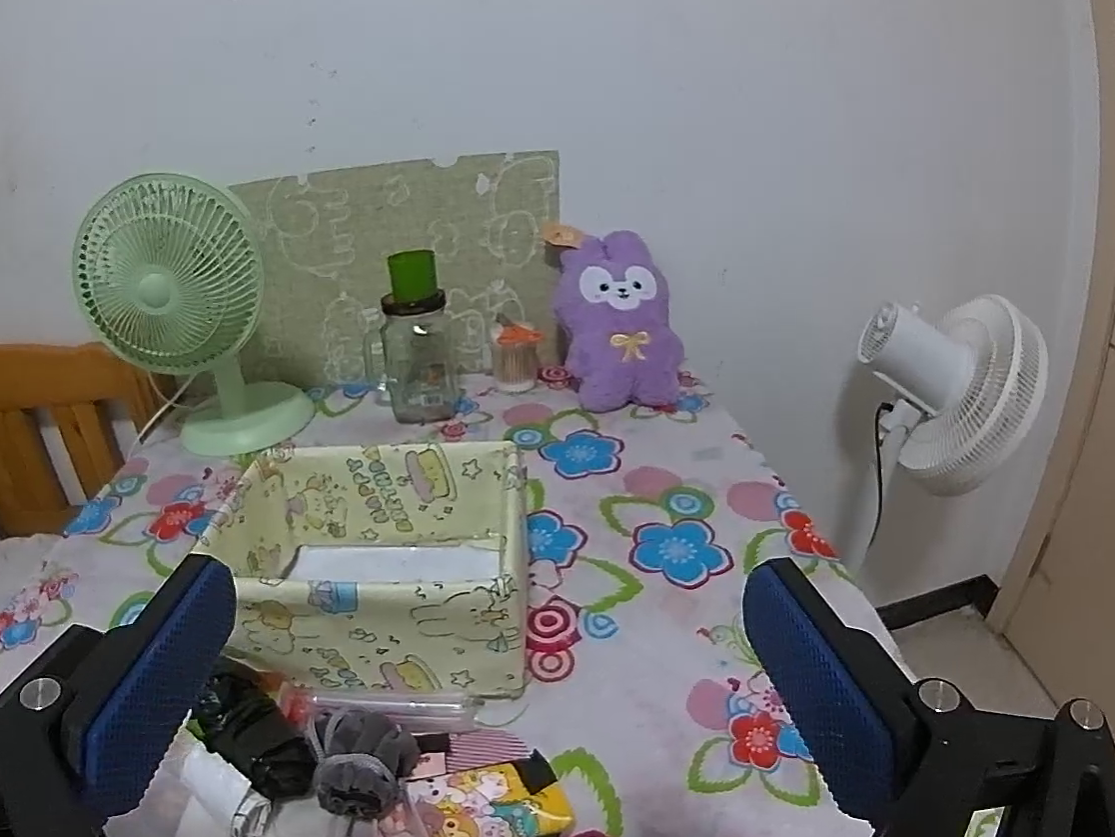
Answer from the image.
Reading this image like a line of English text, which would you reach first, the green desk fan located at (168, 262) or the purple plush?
the green desk fan
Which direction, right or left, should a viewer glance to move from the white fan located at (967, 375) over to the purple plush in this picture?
left
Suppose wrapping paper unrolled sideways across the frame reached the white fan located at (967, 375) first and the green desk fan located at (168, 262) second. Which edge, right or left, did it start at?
right
